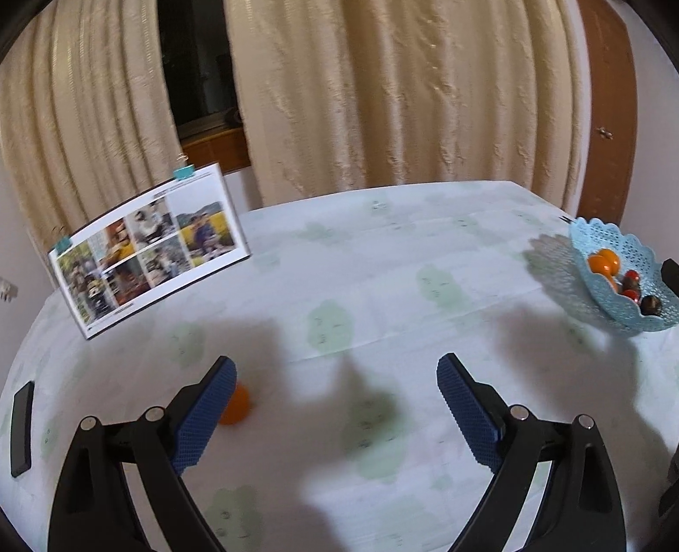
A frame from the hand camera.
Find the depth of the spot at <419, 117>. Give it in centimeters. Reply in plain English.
Estimated at 60.9 centimeters.
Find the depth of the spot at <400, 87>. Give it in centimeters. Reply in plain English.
Estimated at 58.0 centimeters.
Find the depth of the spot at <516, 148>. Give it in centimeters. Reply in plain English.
Estimated at 67.5 centimeters.
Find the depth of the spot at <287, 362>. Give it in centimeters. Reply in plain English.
Estimated at 21.5 centimeters.
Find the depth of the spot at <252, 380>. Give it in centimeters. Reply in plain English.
Estimated at 20.3 centimeters.
